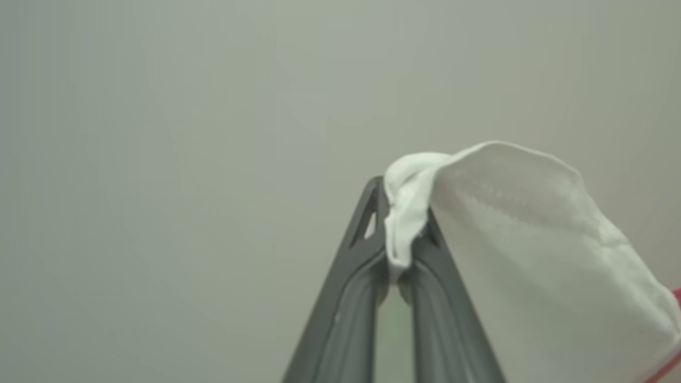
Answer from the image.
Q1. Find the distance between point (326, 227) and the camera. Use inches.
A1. It's 15.6 inches away.

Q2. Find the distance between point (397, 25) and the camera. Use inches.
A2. It's 15.2 inches away.

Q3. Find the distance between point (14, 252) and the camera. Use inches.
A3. It's 16.2 inches away.

